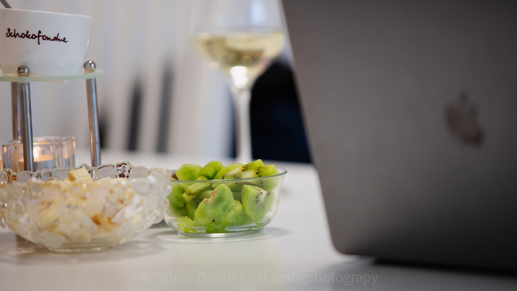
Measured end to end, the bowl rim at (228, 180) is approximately 12.9 centimeters.
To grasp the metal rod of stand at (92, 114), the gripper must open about 1.0 centimeters.
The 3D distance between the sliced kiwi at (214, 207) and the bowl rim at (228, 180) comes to 3.3 centimeters.
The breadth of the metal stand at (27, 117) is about 10.4 centimeters.
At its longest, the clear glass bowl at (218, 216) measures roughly 12.4 centimeters.
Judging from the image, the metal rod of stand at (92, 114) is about 11.8 centimeters long.
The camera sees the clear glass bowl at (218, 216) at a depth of 105.8 centimeters.
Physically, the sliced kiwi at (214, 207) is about 4.8 centimeters in length.
